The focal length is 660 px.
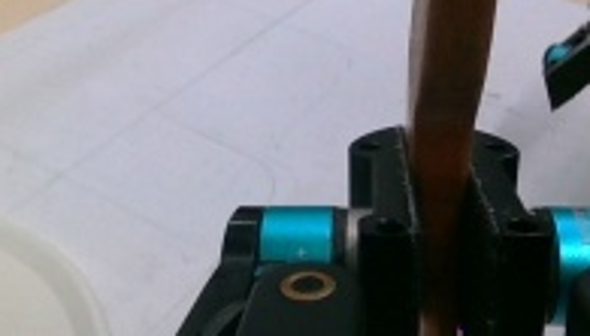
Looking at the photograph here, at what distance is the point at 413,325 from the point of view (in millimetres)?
80

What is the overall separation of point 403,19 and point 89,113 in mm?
242

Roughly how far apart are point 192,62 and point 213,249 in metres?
0.162

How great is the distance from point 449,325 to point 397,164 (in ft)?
0.078

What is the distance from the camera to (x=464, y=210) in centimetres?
8.8

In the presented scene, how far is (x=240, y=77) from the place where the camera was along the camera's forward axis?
422 mm

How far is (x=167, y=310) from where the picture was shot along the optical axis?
0.287m

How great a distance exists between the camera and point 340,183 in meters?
0.354

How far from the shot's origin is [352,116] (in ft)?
1.307

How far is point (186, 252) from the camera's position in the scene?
12.26 inches

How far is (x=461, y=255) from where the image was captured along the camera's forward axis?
0.088 m

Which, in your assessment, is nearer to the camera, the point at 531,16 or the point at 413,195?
the point at 413,195

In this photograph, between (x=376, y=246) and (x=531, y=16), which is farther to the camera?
(x=531, y=16)

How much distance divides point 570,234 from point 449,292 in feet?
0.063

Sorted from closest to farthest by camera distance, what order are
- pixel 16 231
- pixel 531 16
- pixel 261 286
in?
1. pixel 261 286
2. pixel 16 231
3. pixel 531 16

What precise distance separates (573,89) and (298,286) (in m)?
0.303

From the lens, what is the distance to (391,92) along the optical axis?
16.58 inches

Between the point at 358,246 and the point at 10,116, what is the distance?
1.125 ft

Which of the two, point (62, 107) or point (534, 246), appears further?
point (62, 107)

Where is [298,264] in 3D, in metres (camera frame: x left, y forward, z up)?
(-0.001, 0.075, -0.011)

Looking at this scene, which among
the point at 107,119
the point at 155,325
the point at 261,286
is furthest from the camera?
the point at 107,119

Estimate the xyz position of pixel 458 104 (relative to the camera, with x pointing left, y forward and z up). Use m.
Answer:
(-0.021, 0.080, 0.008)

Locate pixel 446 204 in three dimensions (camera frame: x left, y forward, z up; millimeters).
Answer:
(-21, 88, -5)
